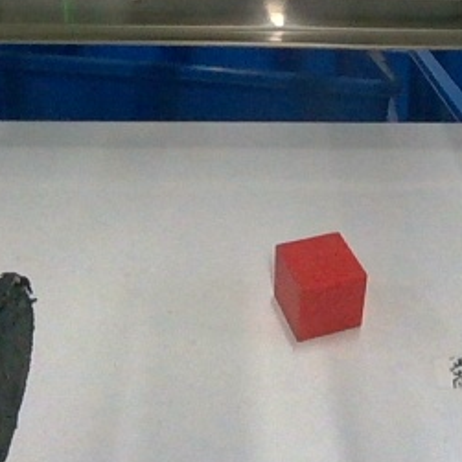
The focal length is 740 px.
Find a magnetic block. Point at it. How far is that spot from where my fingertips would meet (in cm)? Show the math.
Where the fingertips would meet: at (335, 304), depth ~ 10.1 cm
Magnetic block: at (321, 286), depth ~ 35.2 cm
Ahead = object depth - fingertip depth = 35.2 - 10.1 = 25.1 cm
Right of the fingertips ~ 1.6 cm
Down from the fingertips ~ 4.8 cm
Total distance = sqrt(ahead**2 + right**2 + down**2) = sqrt(25.1**2 + 1.6**2 + 4.8**2) = 25.6 cm
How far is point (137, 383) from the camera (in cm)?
33.9
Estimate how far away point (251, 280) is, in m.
0.40
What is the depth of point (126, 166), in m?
0.49
